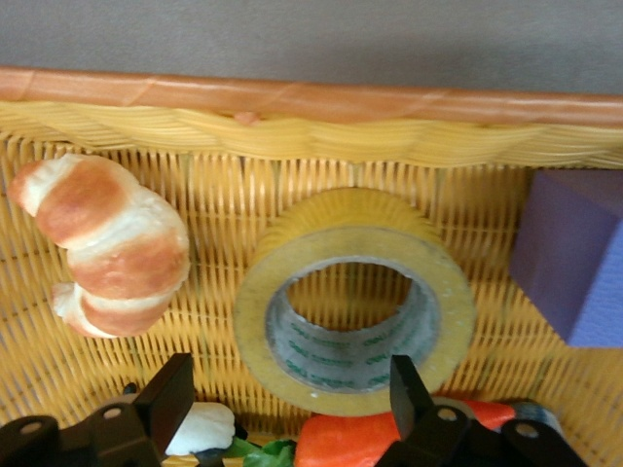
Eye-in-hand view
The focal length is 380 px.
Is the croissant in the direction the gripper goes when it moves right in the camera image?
no

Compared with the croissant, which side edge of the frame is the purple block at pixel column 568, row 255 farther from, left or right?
left

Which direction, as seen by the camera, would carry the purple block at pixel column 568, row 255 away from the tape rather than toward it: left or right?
right

